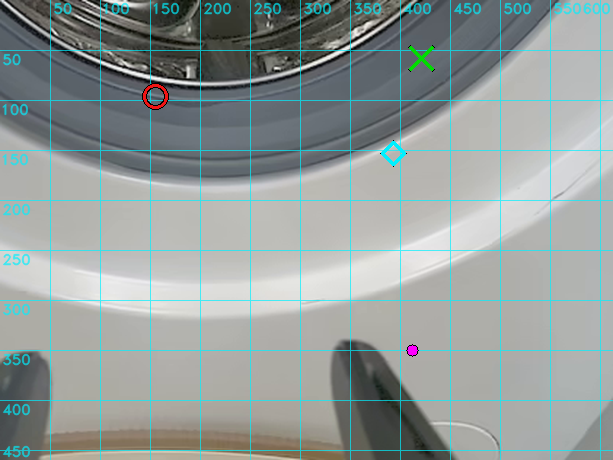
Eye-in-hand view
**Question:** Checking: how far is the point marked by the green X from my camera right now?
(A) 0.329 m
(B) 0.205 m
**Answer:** A

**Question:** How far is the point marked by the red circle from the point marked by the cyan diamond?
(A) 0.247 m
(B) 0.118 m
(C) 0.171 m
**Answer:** B

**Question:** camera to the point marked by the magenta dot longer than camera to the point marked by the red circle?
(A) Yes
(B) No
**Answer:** A

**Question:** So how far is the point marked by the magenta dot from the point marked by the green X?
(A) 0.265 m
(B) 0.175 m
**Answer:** B

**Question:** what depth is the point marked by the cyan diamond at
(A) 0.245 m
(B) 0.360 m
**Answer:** B

